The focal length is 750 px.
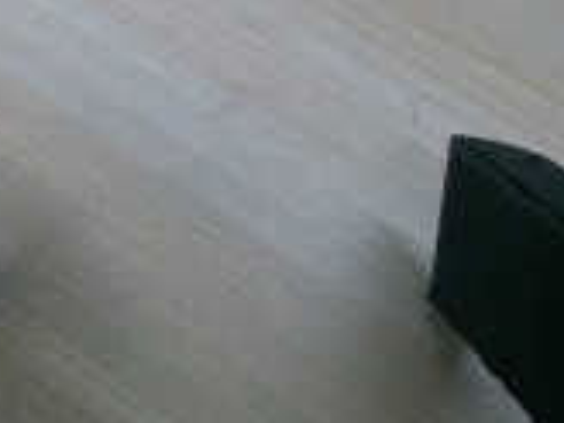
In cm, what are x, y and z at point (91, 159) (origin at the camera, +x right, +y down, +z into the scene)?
(-2.9, -0.8, 11.3)

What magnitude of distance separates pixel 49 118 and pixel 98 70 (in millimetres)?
12

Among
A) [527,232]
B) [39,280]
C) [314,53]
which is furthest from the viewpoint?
[314,53]

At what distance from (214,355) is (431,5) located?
0.238ft

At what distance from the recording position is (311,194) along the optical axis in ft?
0.38

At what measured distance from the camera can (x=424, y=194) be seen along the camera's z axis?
0.395ft

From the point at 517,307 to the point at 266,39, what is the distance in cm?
6.4

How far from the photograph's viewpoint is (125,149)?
114mm

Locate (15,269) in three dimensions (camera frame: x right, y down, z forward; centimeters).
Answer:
(-3.8, 0.9, 10.5)

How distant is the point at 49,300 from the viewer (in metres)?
0.10

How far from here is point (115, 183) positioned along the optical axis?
0.367 ft

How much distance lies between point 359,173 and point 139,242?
0.04m

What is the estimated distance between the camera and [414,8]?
0.438ft

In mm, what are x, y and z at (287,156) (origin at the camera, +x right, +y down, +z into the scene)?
(0, -9, 119)

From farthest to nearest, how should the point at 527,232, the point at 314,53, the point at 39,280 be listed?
the point at 314,53, the point at 39,280, the point at 527,232

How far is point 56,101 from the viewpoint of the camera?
115mm

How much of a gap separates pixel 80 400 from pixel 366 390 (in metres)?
0.04

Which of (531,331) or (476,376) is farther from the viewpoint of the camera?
(476,376)

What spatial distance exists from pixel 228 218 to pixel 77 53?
0.04m

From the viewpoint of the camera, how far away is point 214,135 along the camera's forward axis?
118 millimetres

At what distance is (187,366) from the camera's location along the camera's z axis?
10.4 cm

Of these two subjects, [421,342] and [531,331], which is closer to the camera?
[531,331]

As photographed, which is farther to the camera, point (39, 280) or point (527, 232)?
point (39, 280)
